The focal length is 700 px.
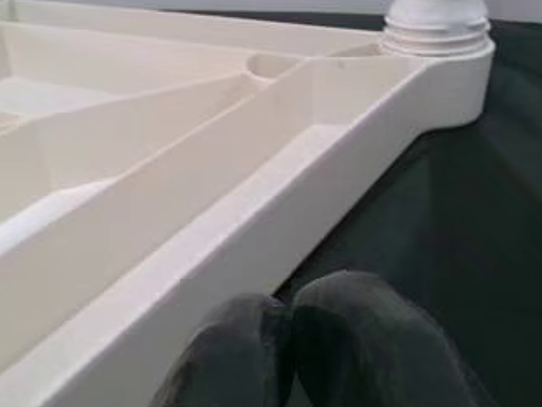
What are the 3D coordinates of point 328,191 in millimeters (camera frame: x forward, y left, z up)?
(235, -19, 4)

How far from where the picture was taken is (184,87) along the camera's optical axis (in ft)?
0.930

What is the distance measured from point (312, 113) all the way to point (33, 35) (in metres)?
0.190

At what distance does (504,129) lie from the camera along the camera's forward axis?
31.0cm

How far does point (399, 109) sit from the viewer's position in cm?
27.2

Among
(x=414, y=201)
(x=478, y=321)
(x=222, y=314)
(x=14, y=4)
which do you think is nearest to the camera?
(x=222, y=314)

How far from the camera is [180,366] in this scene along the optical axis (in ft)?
0.240

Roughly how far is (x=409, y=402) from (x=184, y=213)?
0.177m

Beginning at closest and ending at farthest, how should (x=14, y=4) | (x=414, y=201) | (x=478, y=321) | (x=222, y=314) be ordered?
(x=222, y=314) → (x=478, y=321) → (x=414, y=201) → (x=14, y=4)

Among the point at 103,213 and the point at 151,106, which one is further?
the point at 151,106

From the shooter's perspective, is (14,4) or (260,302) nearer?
(260,302)

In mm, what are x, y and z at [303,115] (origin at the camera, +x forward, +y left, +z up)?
(300, -13, 37)

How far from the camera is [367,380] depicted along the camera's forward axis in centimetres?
7.1

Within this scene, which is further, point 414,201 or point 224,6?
point 224,6

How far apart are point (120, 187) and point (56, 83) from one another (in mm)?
221

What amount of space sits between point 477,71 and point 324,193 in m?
0.108

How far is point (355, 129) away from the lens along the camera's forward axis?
0.242 metres

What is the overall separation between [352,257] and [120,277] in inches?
2.93

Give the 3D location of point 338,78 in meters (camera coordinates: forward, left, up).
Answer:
(0.300, -0.028, 0.052)

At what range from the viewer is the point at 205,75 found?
342 mm

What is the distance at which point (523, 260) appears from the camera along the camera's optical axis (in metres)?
0.217

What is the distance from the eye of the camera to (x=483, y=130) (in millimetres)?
309

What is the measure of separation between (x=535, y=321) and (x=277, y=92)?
0.138 metres
